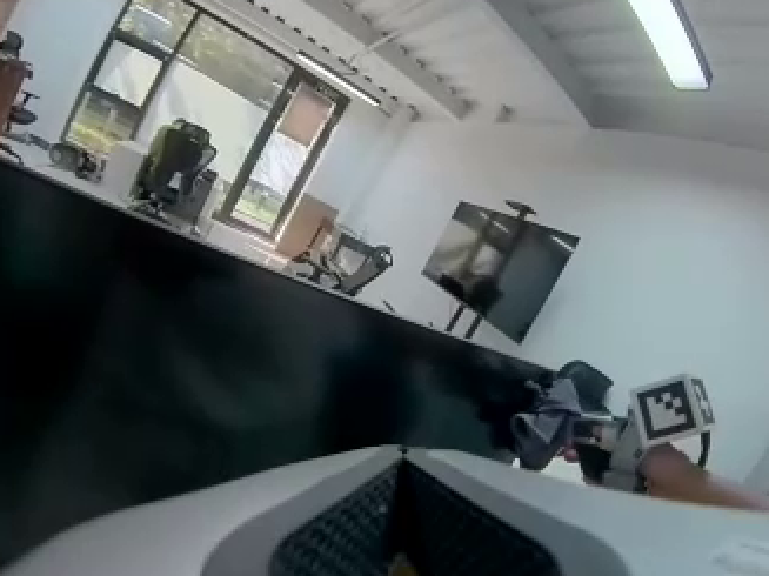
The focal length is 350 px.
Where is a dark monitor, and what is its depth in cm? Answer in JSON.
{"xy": [499, 266], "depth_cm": 227.9}
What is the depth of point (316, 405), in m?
0.237
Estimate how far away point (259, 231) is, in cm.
510.7
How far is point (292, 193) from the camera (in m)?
5.129
